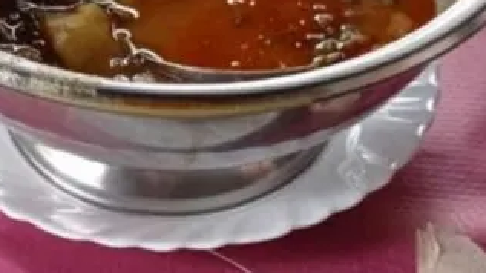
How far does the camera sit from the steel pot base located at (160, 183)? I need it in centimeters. 73.4 centimeters
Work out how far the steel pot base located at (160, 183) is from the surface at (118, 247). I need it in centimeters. 2.7 centimeters
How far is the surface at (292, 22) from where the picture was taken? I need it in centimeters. 75.6 centimeters
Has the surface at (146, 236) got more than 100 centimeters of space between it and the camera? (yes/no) no
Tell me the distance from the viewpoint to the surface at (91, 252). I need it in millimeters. 728 millimeters
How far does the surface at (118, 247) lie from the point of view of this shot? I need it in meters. 0.723 meters
